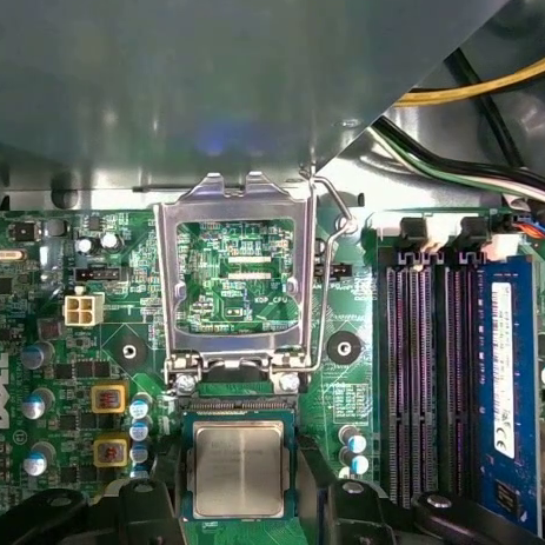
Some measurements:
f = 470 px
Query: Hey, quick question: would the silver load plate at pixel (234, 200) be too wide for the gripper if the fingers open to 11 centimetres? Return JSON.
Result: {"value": false}
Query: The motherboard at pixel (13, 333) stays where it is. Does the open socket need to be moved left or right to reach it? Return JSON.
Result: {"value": "left"}
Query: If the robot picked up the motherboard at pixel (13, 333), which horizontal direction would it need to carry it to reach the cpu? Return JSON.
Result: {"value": "right"}
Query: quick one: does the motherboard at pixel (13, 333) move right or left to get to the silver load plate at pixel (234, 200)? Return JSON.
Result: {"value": "right"}
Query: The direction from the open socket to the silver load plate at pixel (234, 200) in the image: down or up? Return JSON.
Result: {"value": "up"}
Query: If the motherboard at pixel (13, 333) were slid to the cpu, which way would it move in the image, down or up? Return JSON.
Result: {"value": "down"}
